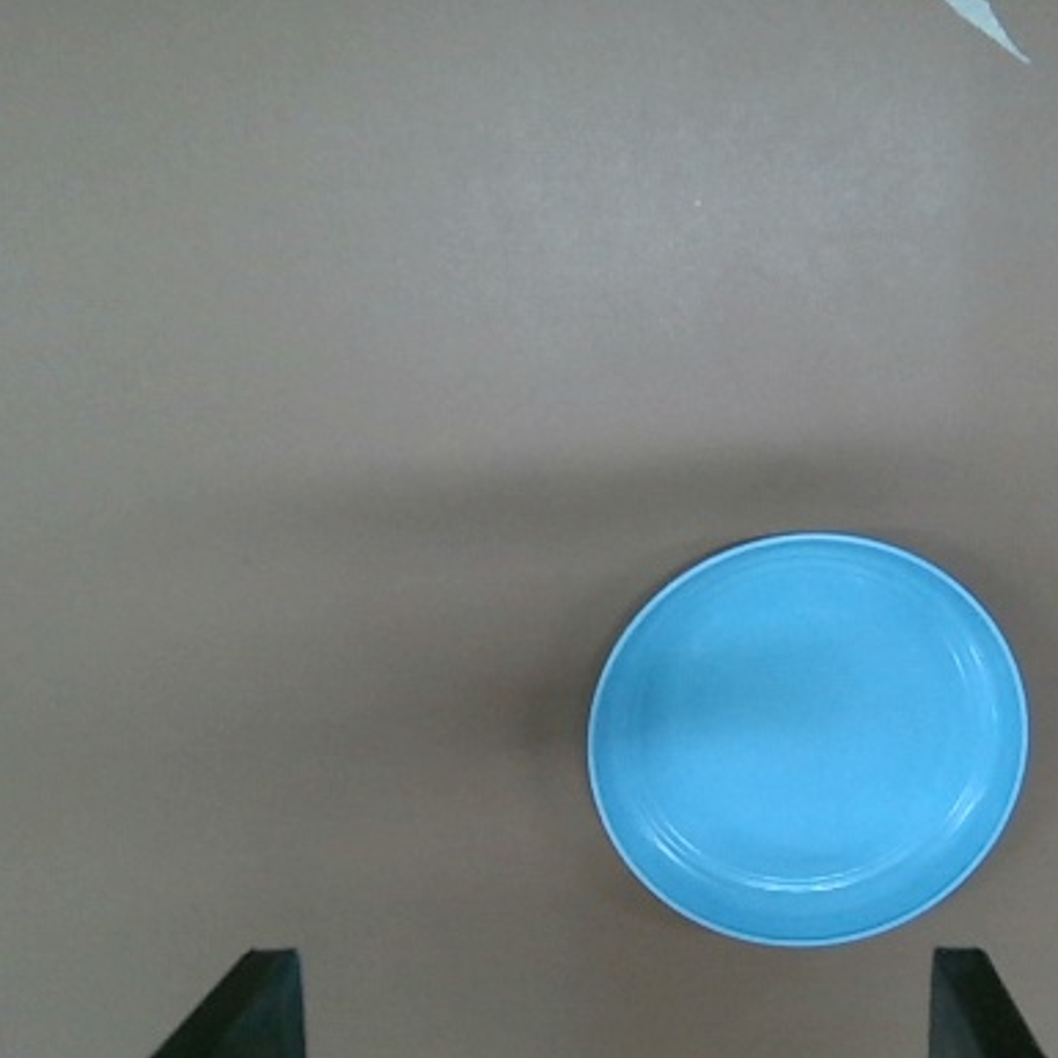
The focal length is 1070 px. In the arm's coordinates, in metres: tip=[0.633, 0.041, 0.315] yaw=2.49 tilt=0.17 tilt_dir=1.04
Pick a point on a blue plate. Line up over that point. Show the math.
Blue plate: at (809, 724)
Going straight down, the gripper lands at: (649, 529)
Offset right in the picture ≈ 0.072 m
Offset up in the picture ≈ -0.092 m
Picture right, in the arm's axes = (cos(yaw), sin(yaw)) = (cos(2.49), sin(2.49)) = (-0.795, 0.606)
Picture up, in the arm's axes = (-sin(yaw), cos(yaw)) = (-0.606, -0.795)
Move = offset right × picture right + offset up × picture up = 0.072 × (-0.795, 0.606) + (-0.092) × (-0.606, -0.795) = (-0.001, 0.117) m
Goal = tip + move = (0.633, 0.041) + (-0.001, 0.117) = (0.632, 0.158) m
Distance to move = √((-0.001)² + 0.117²) = 0.117 m
Lined up before the move (within 0.02 m)? 0.117 ≥ 0.02, so no
